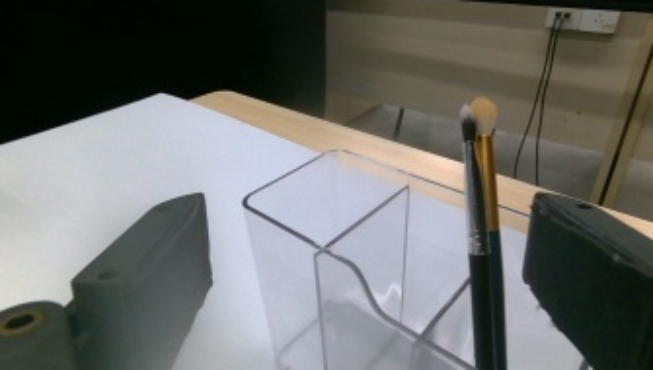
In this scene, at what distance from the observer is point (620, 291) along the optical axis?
0.070 m

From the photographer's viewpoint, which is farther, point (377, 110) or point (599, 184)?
point (377, 110)

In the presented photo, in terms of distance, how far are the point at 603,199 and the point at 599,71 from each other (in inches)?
16.15

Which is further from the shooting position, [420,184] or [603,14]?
[603,14]

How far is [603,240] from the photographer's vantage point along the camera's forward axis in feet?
0.246

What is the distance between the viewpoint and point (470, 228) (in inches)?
5.93

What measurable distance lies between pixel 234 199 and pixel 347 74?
58.53 inches

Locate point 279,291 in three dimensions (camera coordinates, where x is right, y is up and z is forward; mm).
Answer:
(-20, -46, 183)

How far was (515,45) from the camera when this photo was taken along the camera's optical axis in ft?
4.220

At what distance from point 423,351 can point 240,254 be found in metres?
0.192

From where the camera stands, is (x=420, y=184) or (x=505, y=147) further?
(x=505, y=147)

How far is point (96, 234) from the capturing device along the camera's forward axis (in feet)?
1.077

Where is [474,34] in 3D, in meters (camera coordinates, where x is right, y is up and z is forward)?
(0.474, 0.484, 1.353)

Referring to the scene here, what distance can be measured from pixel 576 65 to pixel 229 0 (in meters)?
1.085

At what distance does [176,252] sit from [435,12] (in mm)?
1499

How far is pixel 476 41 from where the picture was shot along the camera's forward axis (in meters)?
1.360

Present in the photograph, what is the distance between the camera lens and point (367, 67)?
168.3 cm

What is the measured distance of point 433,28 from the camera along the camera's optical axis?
143.4 cm

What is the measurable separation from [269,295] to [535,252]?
0.125 m

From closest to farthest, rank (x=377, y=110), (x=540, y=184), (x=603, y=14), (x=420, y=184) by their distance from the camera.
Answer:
(x=420, y=184) < (x=603, y=14) < (x=540, y=184) < (x=377, y=110)

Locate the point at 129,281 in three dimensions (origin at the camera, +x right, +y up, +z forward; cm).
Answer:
(-3.0, -1.5, 6.4)

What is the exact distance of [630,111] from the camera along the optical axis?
117.2 cm

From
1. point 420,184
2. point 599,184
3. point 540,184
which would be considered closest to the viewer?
point 420,184
